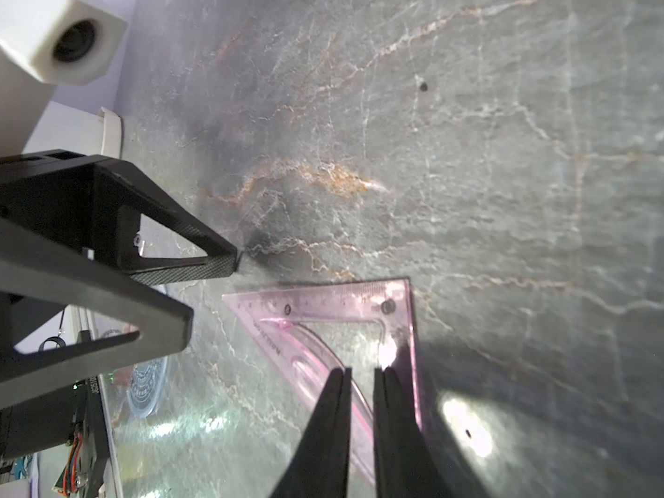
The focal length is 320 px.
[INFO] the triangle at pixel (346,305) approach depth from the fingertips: 0.029 m.
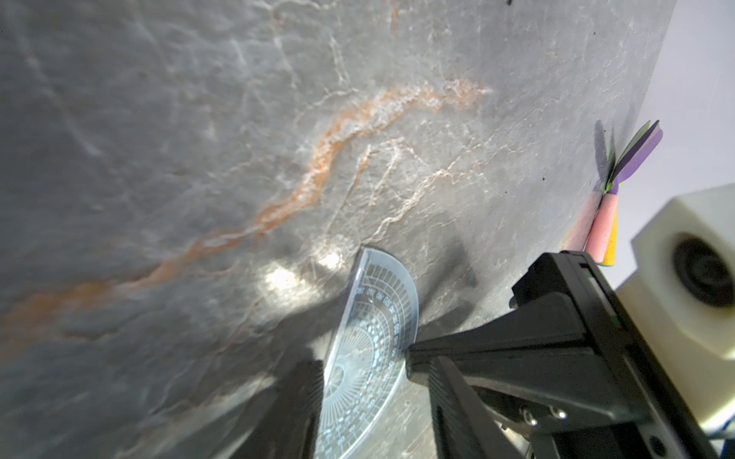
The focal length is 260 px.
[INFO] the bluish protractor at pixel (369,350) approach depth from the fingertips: 0.018 m.
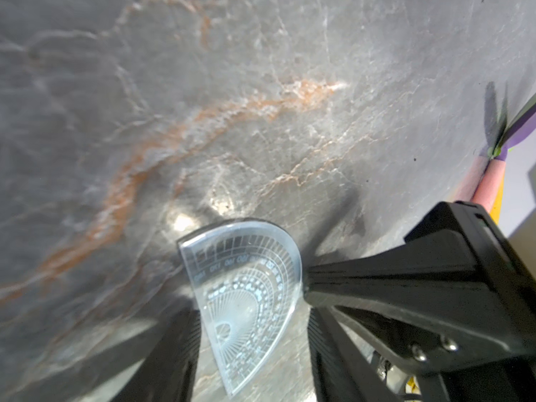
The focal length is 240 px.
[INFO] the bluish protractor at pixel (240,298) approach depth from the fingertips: 0.015 m.
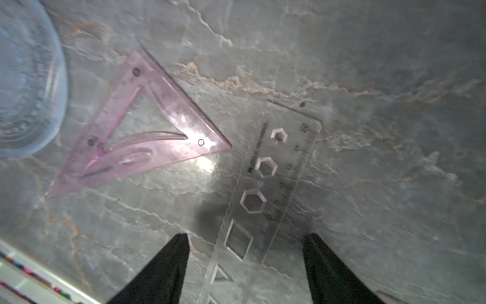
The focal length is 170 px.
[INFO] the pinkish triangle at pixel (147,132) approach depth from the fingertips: 0.030 m.
